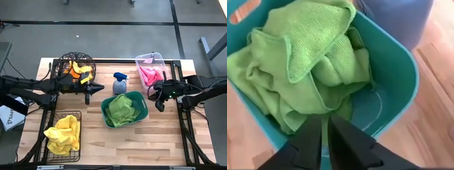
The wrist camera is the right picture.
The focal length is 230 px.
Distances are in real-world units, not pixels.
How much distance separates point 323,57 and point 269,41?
2.94 inches

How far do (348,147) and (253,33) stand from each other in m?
0.275

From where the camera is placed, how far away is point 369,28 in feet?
0.899

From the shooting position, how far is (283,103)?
29.3cm

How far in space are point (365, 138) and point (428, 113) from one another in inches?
11.29

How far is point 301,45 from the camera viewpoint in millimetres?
259

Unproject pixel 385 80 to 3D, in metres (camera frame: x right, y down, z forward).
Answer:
(0.060, -0.006, 0.323)

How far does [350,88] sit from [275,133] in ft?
0.396

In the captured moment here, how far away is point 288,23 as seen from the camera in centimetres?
26.8

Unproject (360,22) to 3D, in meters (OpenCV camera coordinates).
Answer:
(0.023, -0.075, 0.279)

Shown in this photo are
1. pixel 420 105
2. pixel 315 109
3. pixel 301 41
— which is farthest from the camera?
pixel 420 105

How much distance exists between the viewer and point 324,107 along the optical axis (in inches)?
11.48

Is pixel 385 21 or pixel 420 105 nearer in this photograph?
pixel 385 21

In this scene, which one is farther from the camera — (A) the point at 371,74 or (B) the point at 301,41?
(A) the point at 371,74

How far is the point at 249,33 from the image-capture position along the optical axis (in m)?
0.365

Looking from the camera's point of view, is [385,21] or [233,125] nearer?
[385,21]

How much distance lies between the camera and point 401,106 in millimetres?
242

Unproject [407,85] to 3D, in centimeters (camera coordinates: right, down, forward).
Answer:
(6.9, 0.1, 25.4)

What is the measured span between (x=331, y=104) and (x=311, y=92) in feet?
0.137

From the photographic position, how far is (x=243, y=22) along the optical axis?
1.139 ft

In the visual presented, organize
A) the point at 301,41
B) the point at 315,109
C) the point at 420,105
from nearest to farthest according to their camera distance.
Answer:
the point at 301,41 → the point at 315,109 → the point at 420,105

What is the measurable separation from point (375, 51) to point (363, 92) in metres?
0.081

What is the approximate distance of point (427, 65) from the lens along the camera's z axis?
366 millimetres
